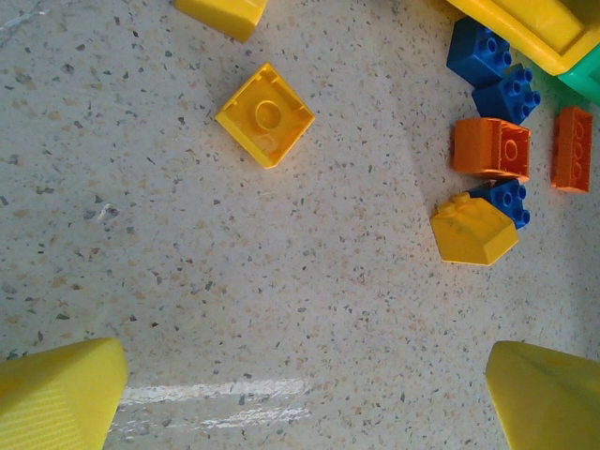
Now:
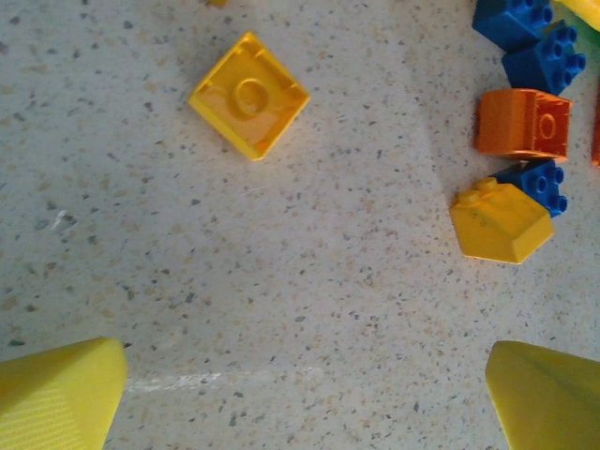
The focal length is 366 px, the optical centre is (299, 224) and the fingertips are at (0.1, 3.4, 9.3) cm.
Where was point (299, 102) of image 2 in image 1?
[306, 121]
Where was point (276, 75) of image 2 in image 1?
[287, 98]
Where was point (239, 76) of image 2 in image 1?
[258, 98]
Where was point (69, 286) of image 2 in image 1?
[109, 269]
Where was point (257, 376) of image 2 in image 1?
[264, 359]
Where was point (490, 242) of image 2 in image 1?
[465, 246]
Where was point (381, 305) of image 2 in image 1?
[371, 301]
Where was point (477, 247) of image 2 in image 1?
[454, 251]
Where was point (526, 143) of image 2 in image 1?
[493, 164]
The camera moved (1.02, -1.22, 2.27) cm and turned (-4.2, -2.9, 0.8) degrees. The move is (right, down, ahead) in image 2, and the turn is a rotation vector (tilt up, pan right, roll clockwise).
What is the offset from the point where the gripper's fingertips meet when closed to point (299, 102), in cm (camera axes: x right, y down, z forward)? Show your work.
Match in image 1: (306, 121)
Lens distortion: small
Corrected for the turn = (306, 121) rotated by (4.2, 2.9, -0.8) degrees = (323, 91)
Disparity in x = 323 − 299 = 24 px
Pixels from centre = 323 − 299 = 24 px
Depth = (focal length × move right − pixels from centre × move ahead) ÷ disparity = (366 × 1.02 − 24 × 2.27) ÷ 24 = (373.32 − 54.48) ÷ 24 = 318.84 ÷ 24 = 13.3 cm
Right of the camera = (x − centre x) × depth ÷ focal length = (299 − 299) × 13.3 ÷ 366 = 0.0 cm
Down from the camera = (y − centre y) × depth ÷ focal length = (102 − 224) × 13.3 ÷ 366 = -4.4 cm
Offset = (right, down, depth) − fingertips = (0.0, -4.4, 13.3) − (0.1, 3.4, 9.3) = (-0.1, -7.8, 4.0) cm
Between the fingers? no
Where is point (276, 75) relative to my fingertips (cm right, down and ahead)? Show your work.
Match in image 1: (287, 98)
Lens distortion: small
Corrected for the turn = (287, 98) rotated by (4.2, 2.9, -0.8) degrees = (303, 67)
Disparity in x = 303 − 276 = 27 px
Pixels from centre = 303 − 299 = 4 px
Depth = (focal length × move right − pixels from centre × move ahead) ÷ disparity = (366 × 1.02 − 4 × 2.27) ÷ 27 = (373.32 − 9.08) ÷ 27 = 364.24 ÷ 27 = 13.5 cm
Right of the camera = (x − centre x) × depth ÷ focal length = (276 − 299) × 13.5 ÷ 366 = -0.8 cm
Down from the camera = (y − centre y) × depth ÷ focal length = (75 − 224) × 13.5 ÷ 366 = -5.5 cm
Offset = (right, down, depth) − fingertips = (-0.8, -5.5, 13.5) − (0.1, 3.4, 9.3) = (-0.9, -8.9, 4.2) cm
Between the fingers? no
